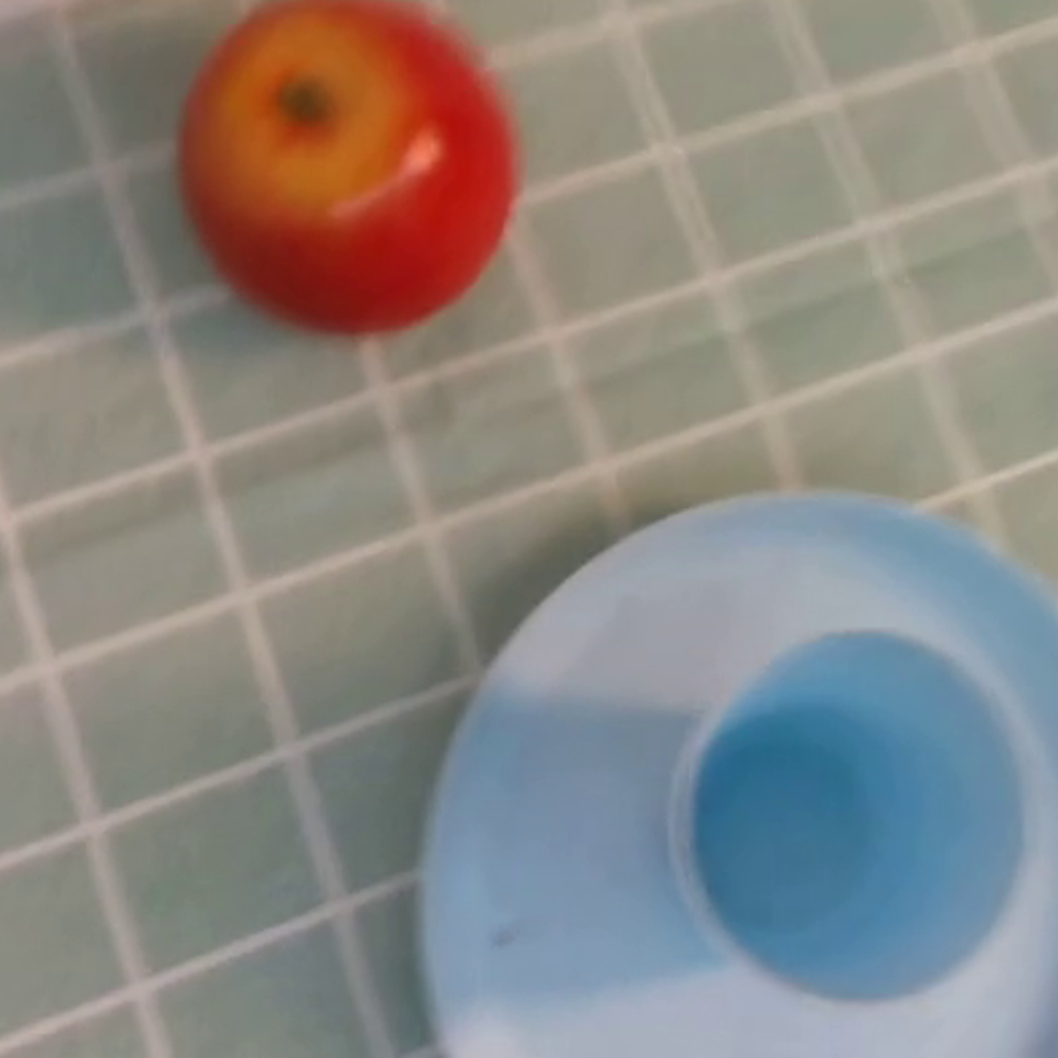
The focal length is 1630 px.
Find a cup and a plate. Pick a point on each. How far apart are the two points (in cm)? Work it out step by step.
Cup: at (854, 819), depth ≈ 43.5 cm
Plate: at (547, 846), depth ≈ 43.3 cm
Offset across the image ≈ 8.1 cm
Depth offset = 43.5 − 43.3 = 0.2 cm
Straight-line distance = √(offset across the image² + depth offset²) = √(8.1² + 0.2²) = 8.1 cm
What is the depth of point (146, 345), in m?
0.464
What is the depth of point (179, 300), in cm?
46.9
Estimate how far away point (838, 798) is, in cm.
43.7
